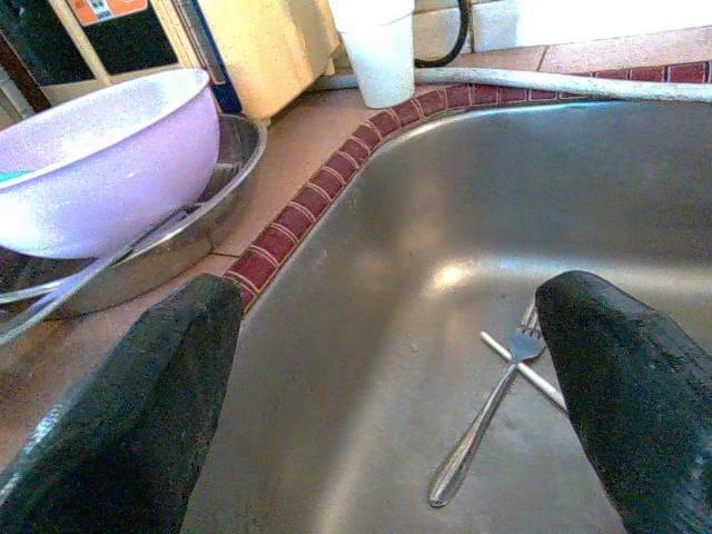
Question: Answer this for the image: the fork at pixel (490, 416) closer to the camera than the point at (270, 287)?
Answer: nope

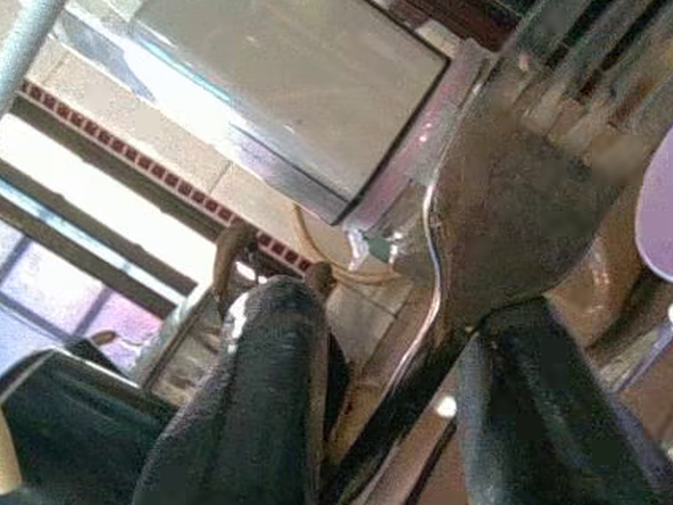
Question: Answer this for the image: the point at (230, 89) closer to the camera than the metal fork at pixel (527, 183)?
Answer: nope

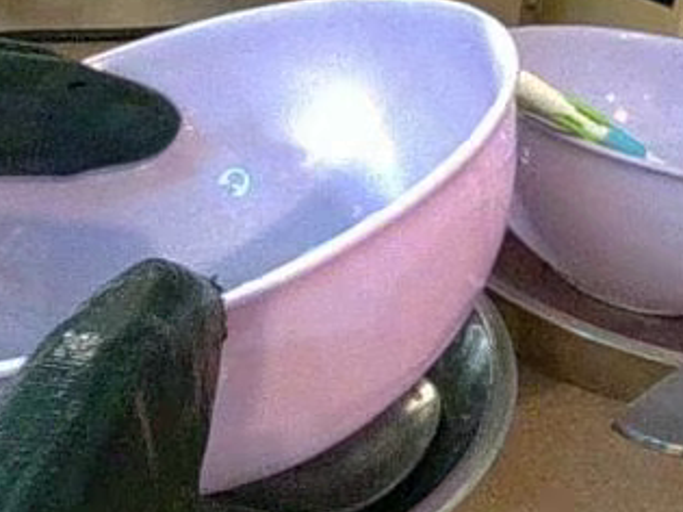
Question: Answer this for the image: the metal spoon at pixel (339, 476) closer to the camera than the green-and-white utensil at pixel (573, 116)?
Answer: yep

